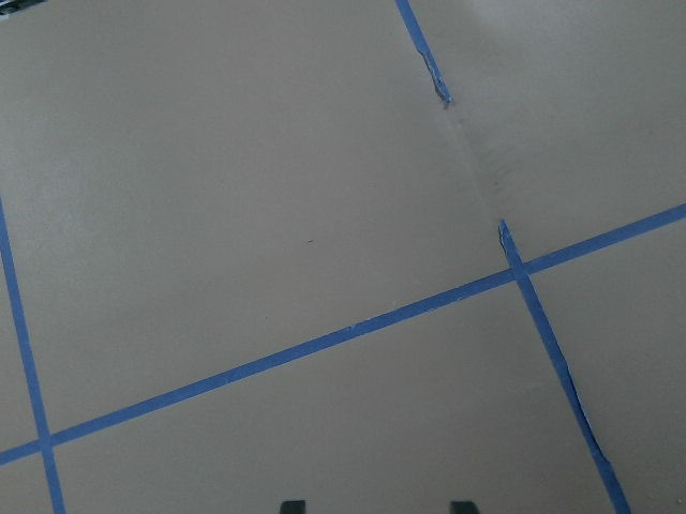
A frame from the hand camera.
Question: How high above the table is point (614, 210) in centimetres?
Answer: about 0.0 cm

